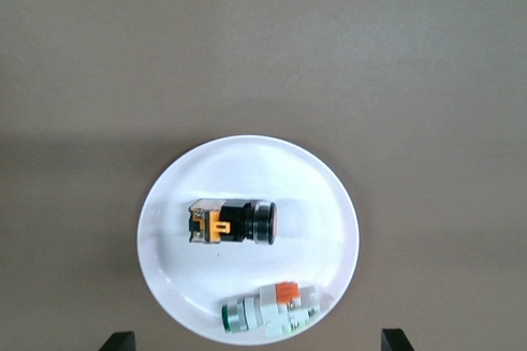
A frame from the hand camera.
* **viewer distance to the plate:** 36.3 centimetres.
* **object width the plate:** 18.4 centimetres.
